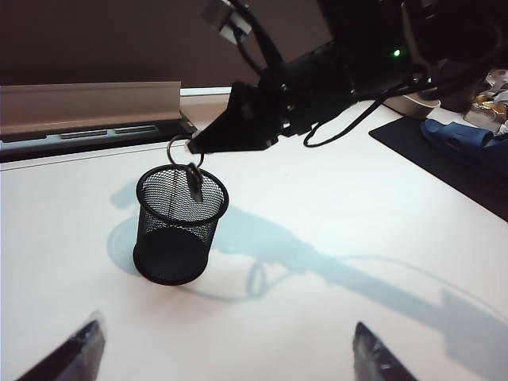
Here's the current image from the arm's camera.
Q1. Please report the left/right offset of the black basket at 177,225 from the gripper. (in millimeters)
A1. left by 70 mm

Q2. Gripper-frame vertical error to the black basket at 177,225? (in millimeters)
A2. down by 110 mm

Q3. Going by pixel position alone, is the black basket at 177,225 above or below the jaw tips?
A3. above

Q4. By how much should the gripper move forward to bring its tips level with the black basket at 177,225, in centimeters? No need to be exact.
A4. about 21 cm

